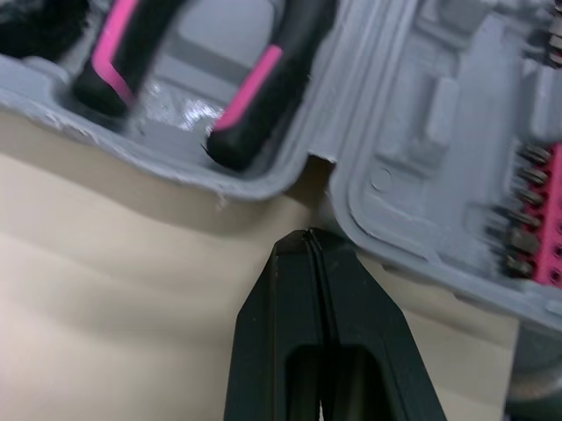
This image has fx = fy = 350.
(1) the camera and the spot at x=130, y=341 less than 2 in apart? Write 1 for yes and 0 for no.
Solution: 0
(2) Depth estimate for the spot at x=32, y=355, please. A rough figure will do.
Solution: 4 in
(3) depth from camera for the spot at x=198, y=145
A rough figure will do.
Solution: 4 in
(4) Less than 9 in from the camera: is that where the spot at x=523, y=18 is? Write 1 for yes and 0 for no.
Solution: 1
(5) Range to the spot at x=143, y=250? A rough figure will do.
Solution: 4 in
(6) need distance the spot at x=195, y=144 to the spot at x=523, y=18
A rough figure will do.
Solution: 5 in
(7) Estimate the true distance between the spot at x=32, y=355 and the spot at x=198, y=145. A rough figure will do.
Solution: 3 in
